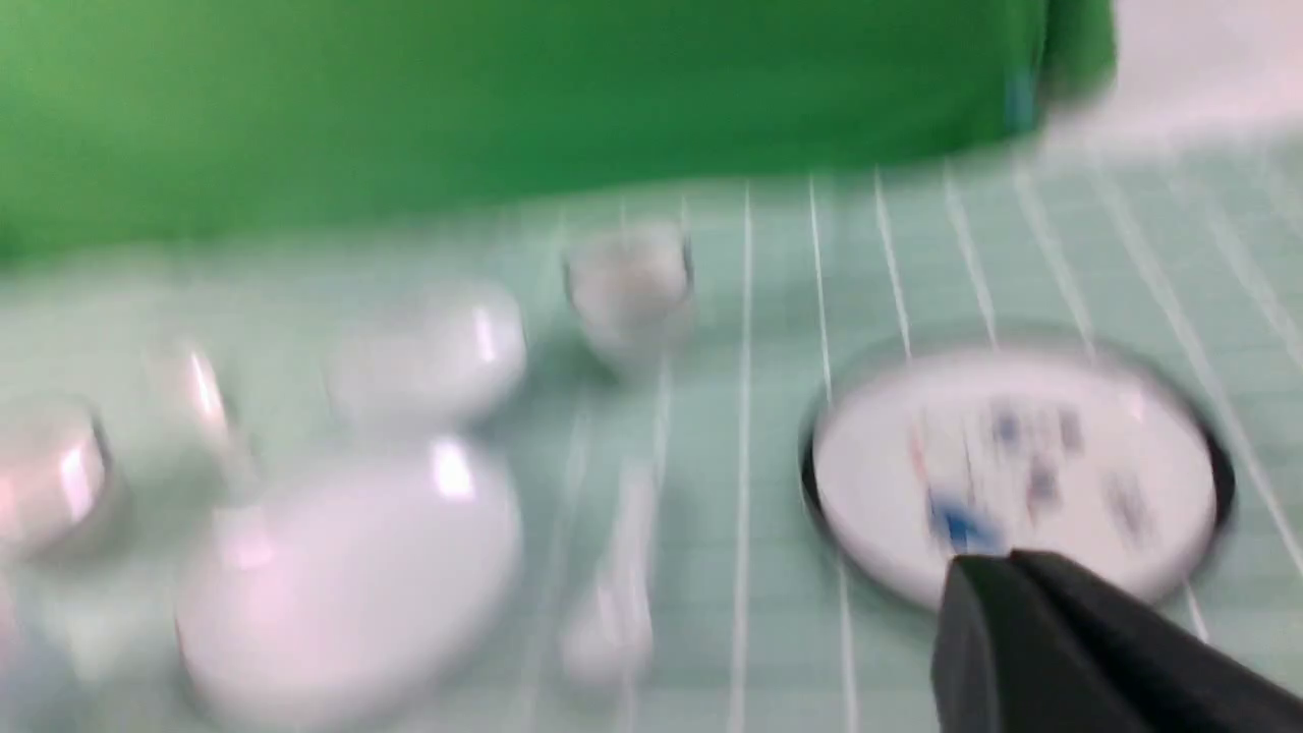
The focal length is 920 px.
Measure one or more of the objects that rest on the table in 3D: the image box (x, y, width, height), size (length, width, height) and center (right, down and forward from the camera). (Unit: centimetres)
1. white plate: [176, 438, 345, 291], [16.8, 14.3, 1.8], [-14.7, 10.0, 46.1] cm

